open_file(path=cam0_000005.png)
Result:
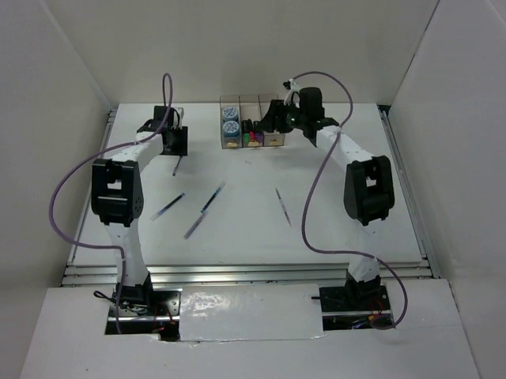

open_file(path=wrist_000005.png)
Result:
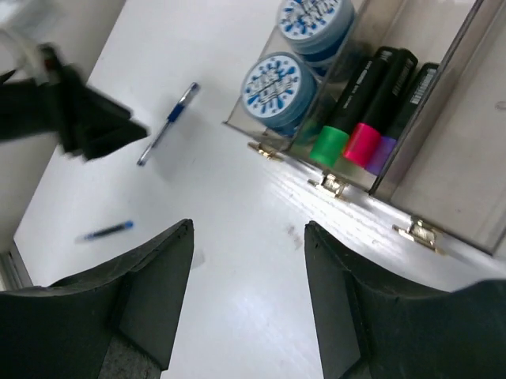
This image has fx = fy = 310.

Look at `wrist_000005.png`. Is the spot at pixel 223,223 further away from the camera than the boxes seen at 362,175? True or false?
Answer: true
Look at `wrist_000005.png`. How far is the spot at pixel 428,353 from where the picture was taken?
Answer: Approximately 0.045 metres.
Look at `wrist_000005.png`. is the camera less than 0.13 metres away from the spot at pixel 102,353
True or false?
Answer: true
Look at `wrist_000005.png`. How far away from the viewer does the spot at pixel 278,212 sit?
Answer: Somewhere near 0.327 metres.
